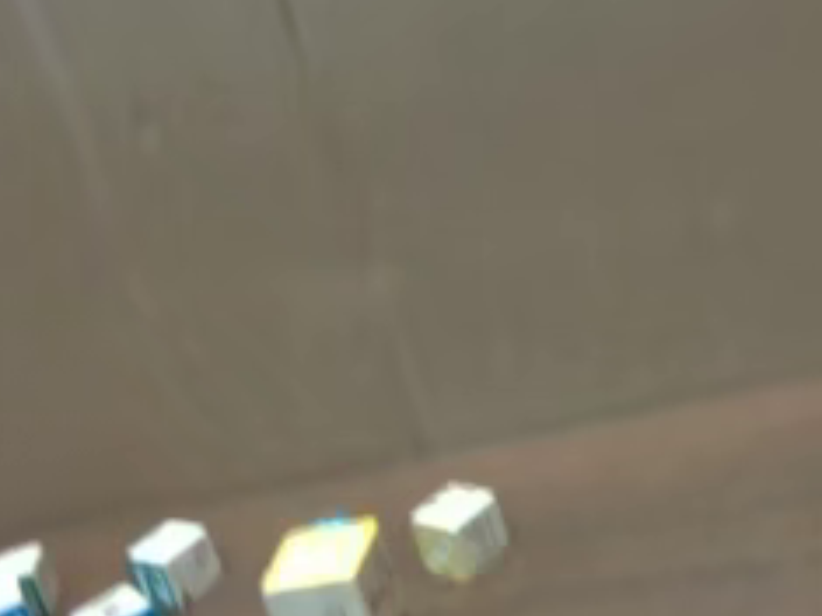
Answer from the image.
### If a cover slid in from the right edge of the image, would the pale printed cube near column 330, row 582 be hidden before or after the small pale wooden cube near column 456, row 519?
After.

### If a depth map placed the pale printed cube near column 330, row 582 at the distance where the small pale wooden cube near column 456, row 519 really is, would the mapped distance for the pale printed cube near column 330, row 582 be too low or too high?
Too high.

